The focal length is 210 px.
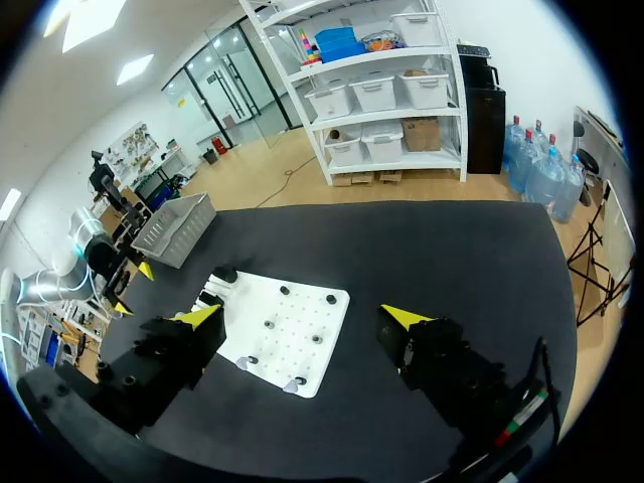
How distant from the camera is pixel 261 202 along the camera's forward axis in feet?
6.96

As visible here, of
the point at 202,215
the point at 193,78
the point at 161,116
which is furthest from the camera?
the point at 161,116

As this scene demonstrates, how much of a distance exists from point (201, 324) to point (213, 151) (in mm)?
4779

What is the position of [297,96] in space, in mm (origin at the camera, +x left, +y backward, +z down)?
(85, -1284, -988)

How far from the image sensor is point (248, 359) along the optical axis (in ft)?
0.82

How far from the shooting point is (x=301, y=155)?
99.62 inches

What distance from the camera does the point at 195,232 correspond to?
0.55 metres

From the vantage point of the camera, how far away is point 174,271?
507 mm

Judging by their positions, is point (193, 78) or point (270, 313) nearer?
point (270, 313)

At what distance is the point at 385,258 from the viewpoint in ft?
1.01

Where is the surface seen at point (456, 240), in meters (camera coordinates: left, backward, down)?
(-0.227, -0.273, 0.010)

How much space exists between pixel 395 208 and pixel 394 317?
318 millimetres

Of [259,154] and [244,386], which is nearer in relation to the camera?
[244,386]

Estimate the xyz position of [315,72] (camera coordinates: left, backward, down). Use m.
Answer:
(-0.041, -1.115, -1.076)

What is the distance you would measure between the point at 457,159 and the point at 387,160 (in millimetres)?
565

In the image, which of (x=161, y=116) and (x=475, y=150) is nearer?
(x=475, y=150)

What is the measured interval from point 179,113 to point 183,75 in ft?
3.11

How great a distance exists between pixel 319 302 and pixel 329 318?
3.1cm

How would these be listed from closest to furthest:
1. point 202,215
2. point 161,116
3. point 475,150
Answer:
point 202,215 → point 475,150 → point 161,116

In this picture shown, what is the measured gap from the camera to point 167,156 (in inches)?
140.82

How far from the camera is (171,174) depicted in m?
3.75

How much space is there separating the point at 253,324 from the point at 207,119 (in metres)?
4.75

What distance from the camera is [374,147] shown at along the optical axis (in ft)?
4.65
